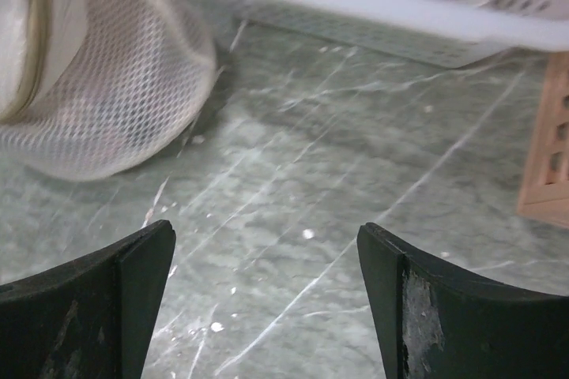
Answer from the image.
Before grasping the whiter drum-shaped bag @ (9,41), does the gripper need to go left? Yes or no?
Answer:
Yes
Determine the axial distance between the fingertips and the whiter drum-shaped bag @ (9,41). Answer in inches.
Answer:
It's 2.9 inches.
